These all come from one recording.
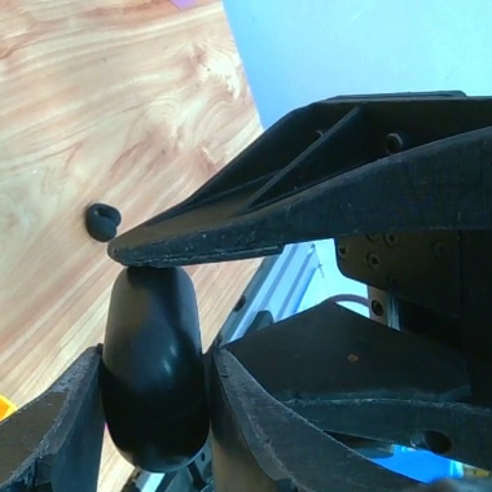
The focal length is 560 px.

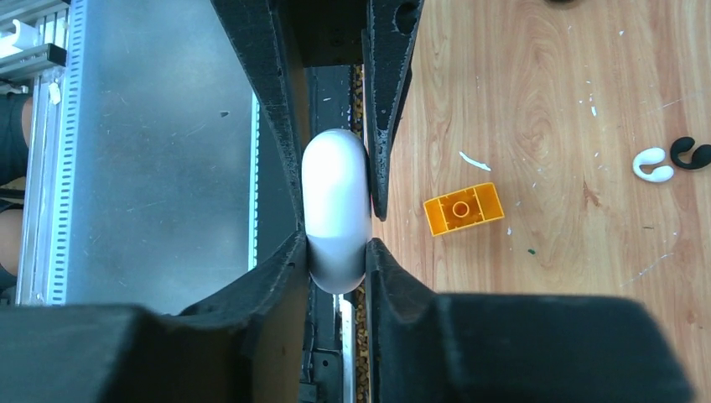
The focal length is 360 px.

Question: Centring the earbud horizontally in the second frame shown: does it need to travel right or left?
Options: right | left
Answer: left

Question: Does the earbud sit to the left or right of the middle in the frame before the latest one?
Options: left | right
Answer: left

